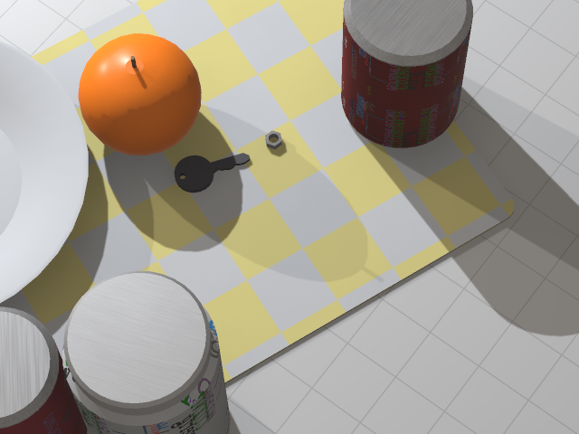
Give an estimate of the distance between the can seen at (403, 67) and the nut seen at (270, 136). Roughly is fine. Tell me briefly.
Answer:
Somewhere around 13 centimeters.
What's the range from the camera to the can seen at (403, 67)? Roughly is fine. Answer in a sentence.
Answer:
It's 93 centimeters away.
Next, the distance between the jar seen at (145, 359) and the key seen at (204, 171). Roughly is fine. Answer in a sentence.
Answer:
They're about 23 centimeters apart.
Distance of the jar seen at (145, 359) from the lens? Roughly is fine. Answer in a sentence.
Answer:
I'd estimate 82 centimeters.
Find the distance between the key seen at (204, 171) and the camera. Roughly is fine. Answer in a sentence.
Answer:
The key seen at (204, 171) sits about 102 centimeters away.
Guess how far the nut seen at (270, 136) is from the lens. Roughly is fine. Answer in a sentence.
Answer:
The depth is 103 centimeters.
